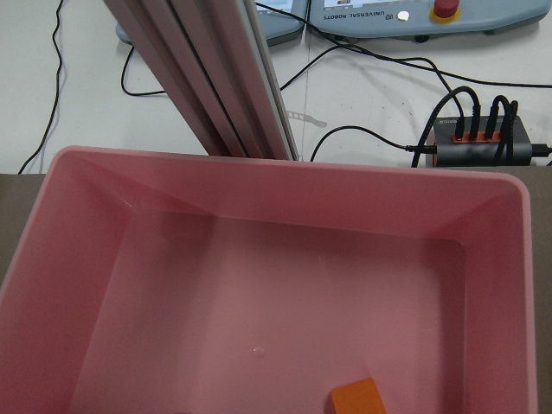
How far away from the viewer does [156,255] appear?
1.205 feet

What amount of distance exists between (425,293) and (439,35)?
38.5cm

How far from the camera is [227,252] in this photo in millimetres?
354

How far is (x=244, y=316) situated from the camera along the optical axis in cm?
33.0

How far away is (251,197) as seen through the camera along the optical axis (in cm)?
32.0

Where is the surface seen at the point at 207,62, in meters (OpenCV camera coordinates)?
(-0.037, -0.078, 0.214)

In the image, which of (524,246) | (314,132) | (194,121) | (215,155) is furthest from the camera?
(314,132)

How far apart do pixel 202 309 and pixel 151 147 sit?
304 millimetres

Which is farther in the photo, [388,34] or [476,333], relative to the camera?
[388,34]

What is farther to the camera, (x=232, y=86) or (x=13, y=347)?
(x=13, y=347)

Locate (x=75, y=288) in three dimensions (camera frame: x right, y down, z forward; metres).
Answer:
(-0.165, 0.067, 0.330)

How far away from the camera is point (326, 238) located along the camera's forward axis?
342 millimetres

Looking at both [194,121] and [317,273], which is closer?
[194,121]

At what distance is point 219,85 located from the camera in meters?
0.232

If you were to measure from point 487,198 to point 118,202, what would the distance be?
302 millimetres

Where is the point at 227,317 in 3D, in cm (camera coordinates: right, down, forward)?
(-4.0, 9.2, 33.2)

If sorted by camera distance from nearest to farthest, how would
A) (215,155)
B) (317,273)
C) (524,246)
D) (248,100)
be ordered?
1. (524,246)
2. (248,100)
3. (215,155)
4. (317,273)

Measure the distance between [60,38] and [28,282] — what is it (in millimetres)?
574

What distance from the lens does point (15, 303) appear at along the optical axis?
0.910 feet

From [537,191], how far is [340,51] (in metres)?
0.334

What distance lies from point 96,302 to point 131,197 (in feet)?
0.319

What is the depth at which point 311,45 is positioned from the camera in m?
0.574

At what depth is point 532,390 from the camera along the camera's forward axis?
18.9cm
